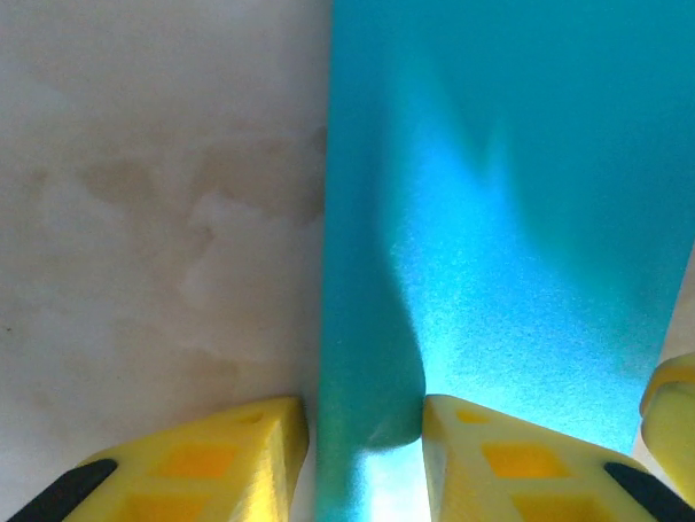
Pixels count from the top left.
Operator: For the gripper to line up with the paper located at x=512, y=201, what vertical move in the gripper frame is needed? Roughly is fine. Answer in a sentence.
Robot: In the tool frame, the up-or-down offset from the tool line to the paper located at x=512, y=201 is 42 millimetres up.
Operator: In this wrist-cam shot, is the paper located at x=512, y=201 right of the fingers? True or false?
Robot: true
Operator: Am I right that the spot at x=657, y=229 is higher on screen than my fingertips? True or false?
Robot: True.
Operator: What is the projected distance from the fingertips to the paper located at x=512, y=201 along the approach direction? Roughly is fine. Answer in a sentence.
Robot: Counting only the direction the gripper points, the paper located at x=512, y=201 is ahead of the jaw tips by 14 millimetres.
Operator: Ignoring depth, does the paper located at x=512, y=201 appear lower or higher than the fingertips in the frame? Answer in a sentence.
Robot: In the frame, the paper located at x=512, y=201 appears higher than the fingertips.
